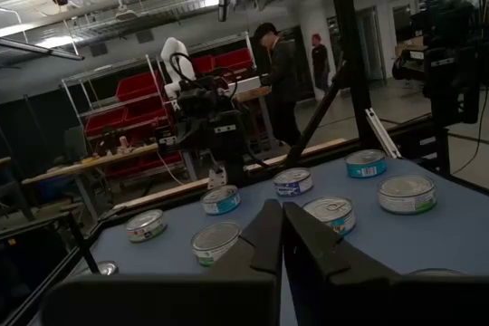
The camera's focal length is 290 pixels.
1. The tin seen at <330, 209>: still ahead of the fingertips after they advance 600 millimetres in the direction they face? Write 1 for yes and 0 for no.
0
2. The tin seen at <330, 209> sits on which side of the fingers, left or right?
I'd say right.
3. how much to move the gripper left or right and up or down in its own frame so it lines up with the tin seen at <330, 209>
You'd move 102 millimetres to the right and 168 millimetres down.
